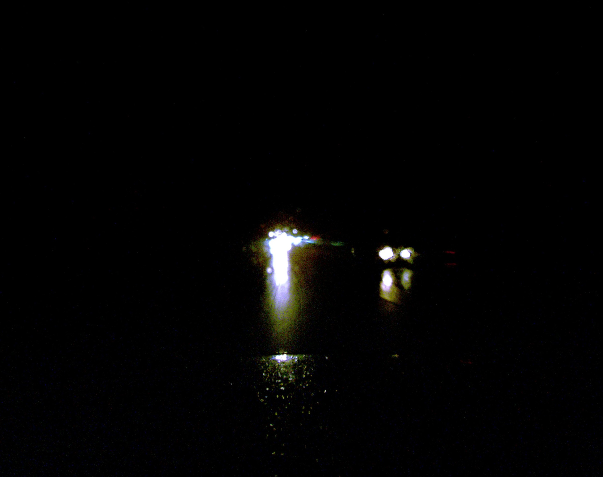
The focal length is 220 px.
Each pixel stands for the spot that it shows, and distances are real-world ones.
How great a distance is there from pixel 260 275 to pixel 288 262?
4900 millimetres

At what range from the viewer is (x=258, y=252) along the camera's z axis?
900 inches

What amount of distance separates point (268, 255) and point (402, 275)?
14.1m

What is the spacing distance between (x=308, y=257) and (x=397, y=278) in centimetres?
977

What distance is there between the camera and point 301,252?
23.5m

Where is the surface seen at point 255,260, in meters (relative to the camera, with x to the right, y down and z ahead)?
(-3.45, 1.65, 16.83)

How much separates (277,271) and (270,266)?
2.09 metres

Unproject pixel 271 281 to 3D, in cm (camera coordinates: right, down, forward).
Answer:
(-119, 174, 888)

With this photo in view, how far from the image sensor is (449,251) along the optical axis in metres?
16.5

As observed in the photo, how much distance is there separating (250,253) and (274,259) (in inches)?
234

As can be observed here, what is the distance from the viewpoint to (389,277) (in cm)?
907

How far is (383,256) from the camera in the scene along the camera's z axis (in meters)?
13.4

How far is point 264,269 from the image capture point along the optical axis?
40.4 feet

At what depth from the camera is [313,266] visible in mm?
12677

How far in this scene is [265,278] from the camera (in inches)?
382

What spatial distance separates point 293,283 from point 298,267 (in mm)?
4572

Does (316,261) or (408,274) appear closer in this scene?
(408,274)

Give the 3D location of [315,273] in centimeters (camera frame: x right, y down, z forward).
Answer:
(66, 167, 1058)

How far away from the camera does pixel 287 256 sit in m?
19.7
